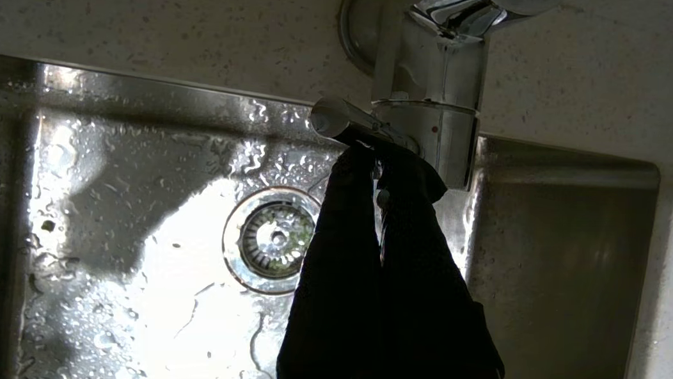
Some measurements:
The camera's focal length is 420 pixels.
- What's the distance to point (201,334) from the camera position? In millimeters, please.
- roughly 436 millimeters
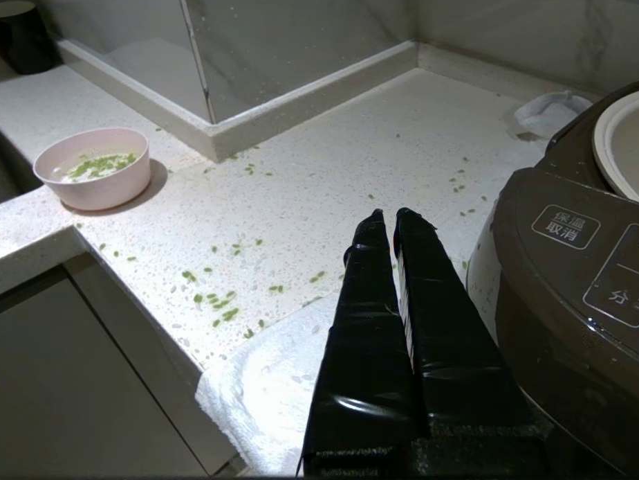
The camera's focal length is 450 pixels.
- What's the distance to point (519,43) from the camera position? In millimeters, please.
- roughly 645 millimeters
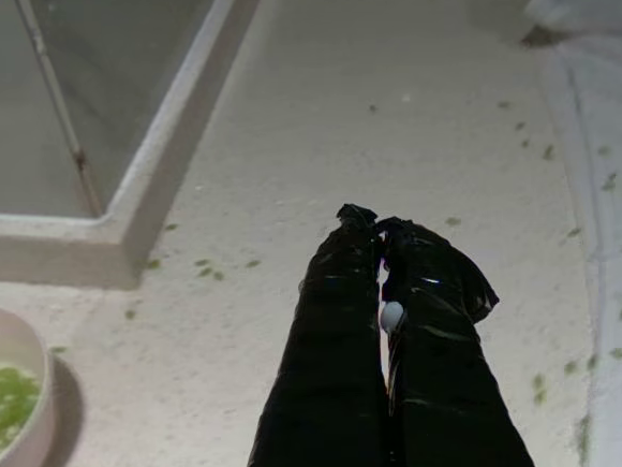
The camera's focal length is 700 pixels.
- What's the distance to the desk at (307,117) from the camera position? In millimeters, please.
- roughly 558 millimeters
